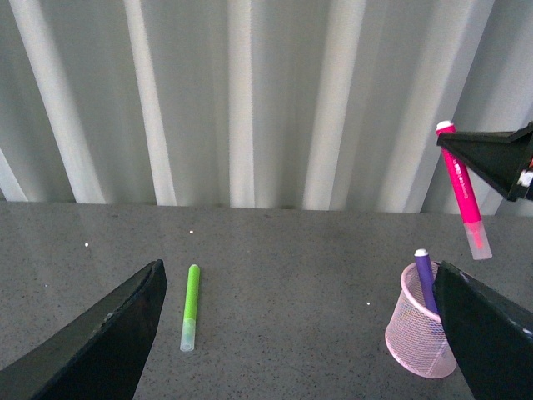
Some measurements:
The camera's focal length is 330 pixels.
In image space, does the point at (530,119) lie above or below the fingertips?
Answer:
above
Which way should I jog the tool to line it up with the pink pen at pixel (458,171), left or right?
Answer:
right
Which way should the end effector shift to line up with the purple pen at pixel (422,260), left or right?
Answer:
right
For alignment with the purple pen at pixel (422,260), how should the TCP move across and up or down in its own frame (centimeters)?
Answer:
16.7 cm right, 17.1 cm down
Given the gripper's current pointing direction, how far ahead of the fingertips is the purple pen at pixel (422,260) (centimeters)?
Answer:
21.3 cm
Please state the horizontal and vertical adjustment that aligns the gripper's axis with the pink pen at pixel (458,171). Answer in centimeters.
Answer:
15.2 cm right, 4.5 cm down
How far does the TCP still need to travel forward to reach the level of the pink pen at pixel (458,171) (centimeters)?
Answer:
17.6 cm
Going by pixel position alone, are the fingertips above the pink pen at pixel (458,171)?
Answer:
no
